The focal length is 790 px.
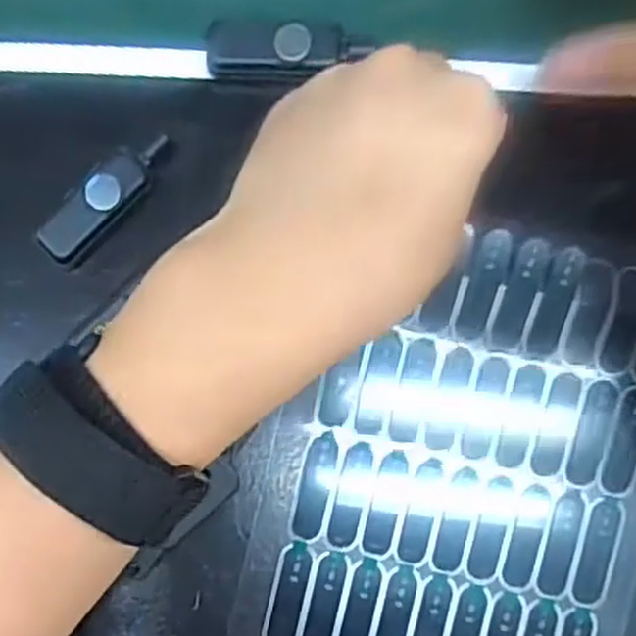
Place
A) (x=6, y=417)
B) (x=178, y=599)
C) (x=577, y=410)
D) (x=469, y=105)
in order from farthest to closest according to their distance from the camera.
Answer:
(x=577, y=410), (x=178, y=599), (x=469, y=105), (x=6, y=417)

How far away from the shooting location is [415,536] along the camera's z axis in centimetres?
28.7

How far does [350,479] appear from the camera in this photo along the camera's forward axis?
11.30 inches

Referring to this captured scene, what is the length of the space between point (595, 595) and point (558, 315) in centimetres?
10.3

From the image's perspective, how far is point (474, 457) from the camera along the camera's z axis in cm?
29.3

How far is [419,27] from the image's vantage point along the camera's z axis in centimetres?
32.3

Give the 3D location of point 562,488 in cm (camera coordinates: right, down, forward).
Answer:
(8.8, 6.4, 29.6)

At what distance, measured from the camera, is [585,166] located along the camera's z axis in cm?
30.9

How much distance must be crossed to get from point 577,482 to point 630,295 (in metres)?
0.069

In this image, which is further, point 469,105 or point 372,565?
point 372,565

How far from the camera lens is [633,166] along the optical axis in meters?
0.310

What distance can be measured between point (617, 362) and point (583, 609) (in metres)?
0.090

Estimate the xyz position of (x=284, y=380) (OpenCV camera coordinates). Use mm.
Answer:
(-8, 16, 198)

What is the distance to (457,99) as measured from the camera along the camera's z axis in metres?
0.216

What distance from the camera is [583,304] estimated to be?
0.981ft

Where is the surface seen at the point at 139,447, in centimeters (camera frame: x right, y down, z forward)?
(-4.3, 3.1, 18.4)

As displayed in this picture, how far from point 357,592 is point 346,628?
0.014 meters

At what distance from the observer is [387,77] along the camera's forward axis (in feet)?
0.718

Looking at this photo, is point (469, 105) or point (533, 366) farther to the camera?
point (533, 366)

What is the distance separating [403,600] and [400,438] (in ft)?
0.195

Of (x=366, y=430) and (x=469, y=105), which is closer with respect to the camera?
(x=469, y=105)

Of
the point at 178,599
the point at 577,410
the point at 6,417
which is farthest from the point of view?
the point at 577,410

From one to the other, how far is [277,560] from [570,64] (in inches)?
7.38
